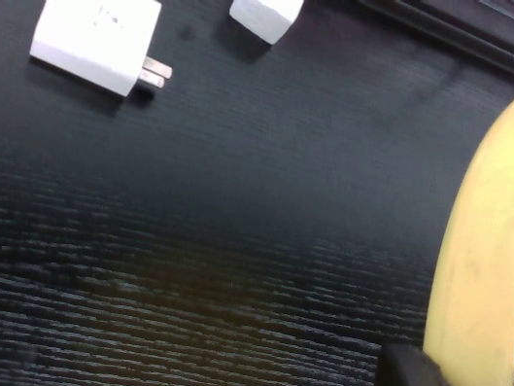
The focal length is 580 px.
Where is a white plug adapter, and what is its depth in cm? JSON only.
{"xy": [96, 44], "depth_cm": 29.3}
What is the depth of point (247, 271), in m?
0.332
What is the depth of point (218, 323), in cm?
31.9
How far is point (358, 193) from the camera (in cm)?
37.4
